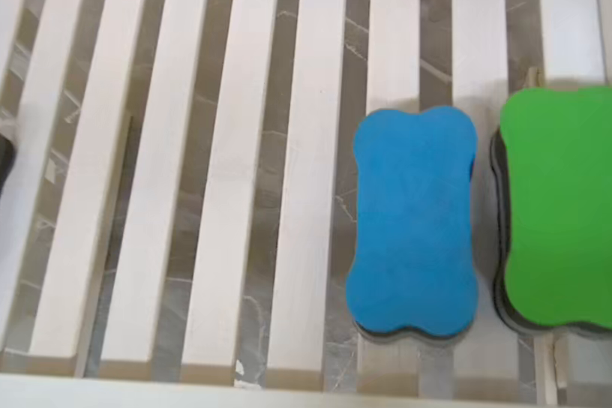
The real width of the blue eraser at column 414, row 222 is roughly 0.035 m.
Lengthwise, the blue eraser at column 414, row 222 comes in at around 0.069 m.
